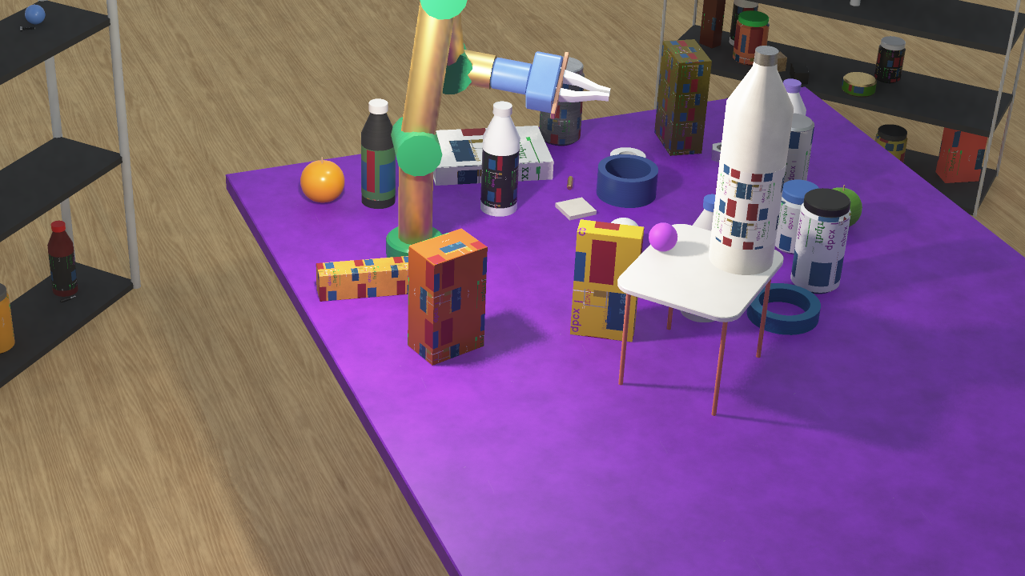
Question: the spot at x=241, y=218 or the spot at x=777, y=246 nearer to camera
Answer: the spot at x=777, y=246

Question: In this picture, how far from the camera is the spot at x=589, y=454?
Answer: about 2.27 m

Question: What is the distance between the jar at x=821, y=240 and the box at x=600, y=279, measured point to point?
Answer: about 0.36 m

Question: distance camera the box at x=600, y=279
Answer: about 2.45 m

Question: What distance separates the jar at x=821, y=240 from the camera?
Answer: about 2.58 m

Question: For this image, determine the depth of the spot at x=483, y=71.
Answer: about 2.58 m

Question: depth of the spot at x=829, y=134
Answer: about 3.11 m

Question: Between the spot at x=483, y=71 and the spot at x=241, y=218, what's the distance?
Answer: about 1.74 m

